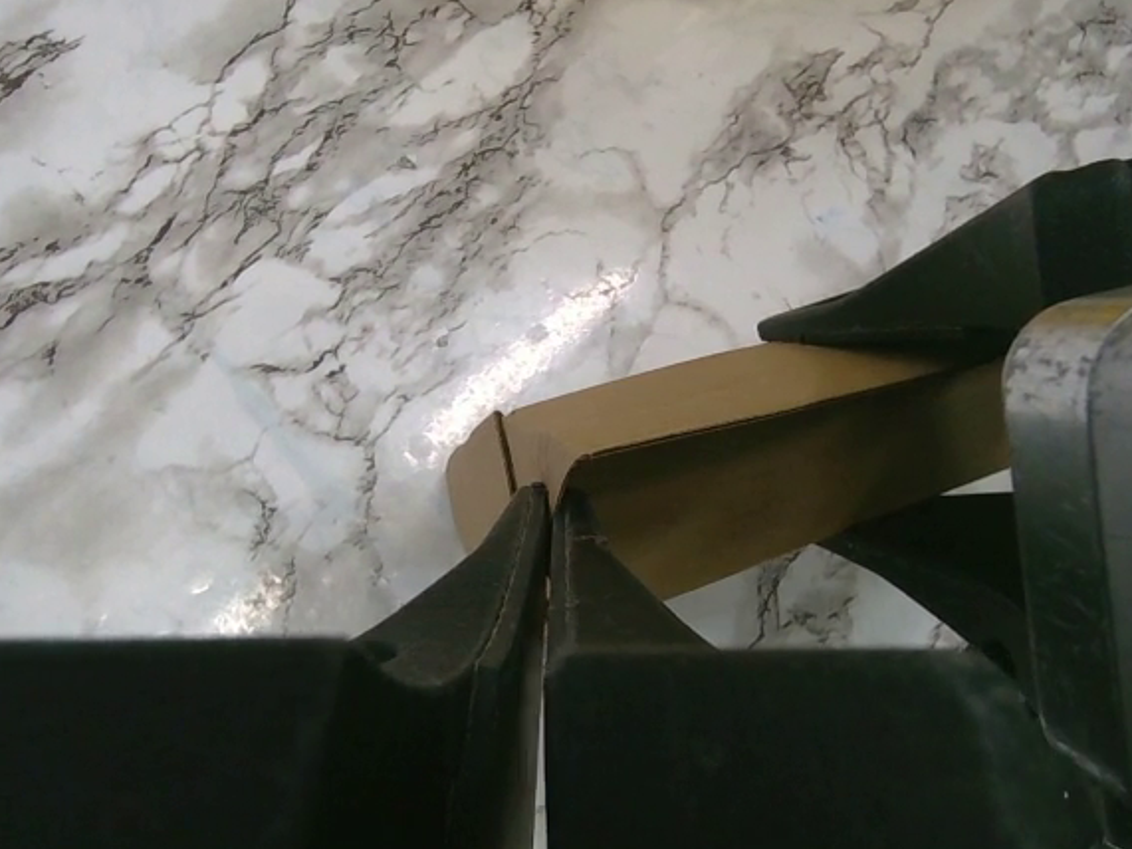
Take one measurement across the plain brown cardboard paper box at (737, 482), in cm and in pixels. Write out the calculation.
True span ≈ 4.9 cm
Opposite edges: (704, 357), (758, 562)
Span in pixels = √((758 − 704)² + (562 − 357)²) = 212 px
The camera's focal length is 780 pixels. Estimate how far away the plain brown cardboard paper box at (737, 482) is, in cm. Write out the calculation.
Depth = focal length × true span / span in pixels = 780 × 4.9 / 212 = 18.0 cm
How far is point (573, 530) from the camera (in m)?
0.117
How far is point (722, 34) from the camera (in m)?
0.339
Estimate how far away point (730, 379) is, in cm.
17.0
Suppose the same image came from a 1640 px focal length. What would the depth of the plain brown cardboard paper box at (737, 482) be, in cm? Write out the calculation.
Depth = focal length × true span / span in pixels = 1640 × 4.9 / 212 = 37.9 cm
